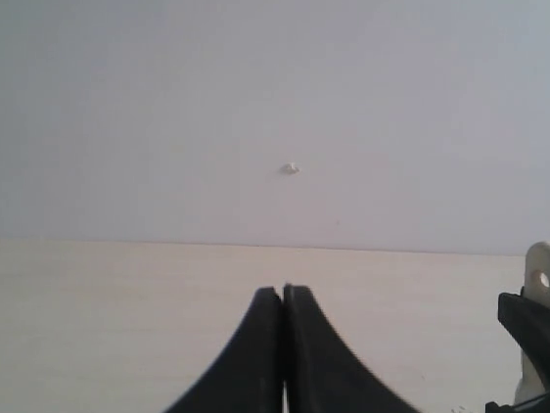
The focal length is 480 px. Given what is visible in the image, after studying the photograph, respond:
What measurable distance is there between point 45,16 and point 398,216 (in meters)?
0.534

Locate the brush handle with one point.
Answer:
[546,274]

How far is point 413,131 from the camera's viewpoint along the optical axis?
66.6cm

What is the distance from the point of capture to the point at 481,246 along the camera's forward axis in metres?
0.763

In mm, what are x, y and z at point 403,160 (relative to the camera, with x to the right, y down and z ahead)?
(183, -65, 684)

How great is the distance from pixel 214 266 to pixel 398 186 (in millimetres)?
288

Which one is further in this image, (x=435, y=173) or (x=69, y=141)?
(x=435, y=173)

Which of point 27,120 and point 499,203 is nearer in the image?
point 27,120

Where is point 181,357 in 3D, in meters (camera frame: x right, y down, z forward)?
(-0.090, 0.145, 0.470)

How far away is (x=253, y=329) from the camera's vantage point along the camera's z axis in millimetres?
94

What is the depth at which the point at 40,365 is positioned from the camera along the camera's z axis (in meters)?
0.441

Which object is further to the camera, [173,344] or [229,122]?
[229,122]

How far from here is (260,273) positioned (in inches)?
25.38

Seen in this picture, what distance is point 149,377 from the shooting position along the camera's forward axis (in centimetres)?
44.1

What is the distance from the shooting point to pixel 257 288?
0.608 metres

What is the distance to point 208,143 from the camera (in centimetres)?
64.1

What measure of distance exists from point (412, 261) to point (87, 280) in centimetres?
45.5

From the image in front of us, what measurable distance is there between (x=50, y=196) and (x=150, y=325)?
0.258m
